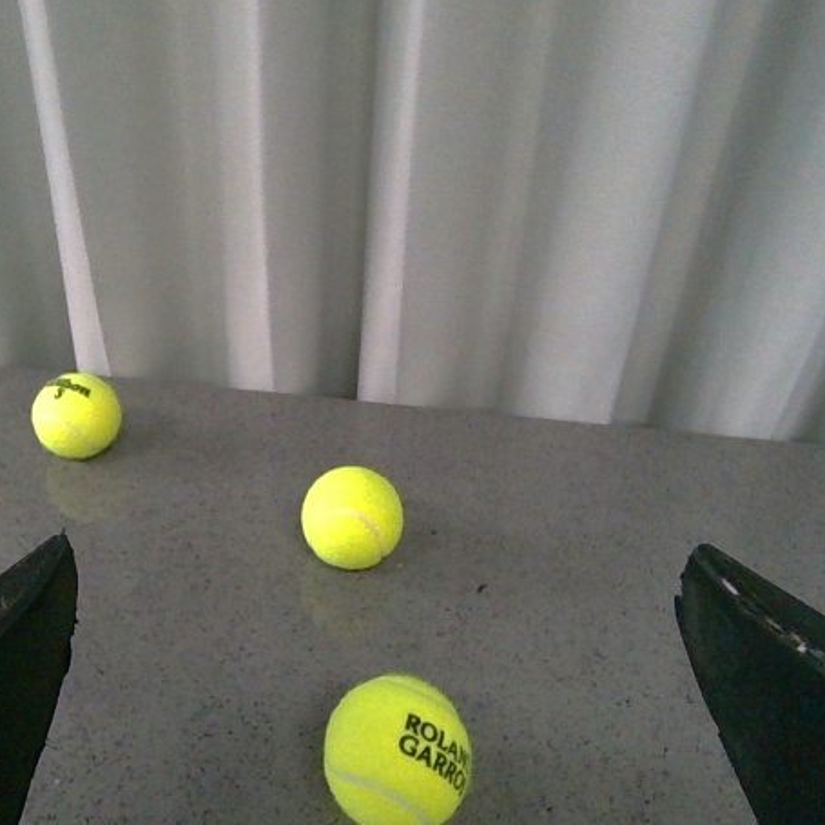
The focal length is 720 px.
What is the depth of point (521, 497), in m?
0.554
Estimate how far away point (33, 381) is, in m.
0.691
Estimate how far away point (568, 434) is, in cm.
63.2
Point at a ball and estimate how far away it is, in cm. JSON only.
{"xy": [397, 747], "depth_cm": 30.1}
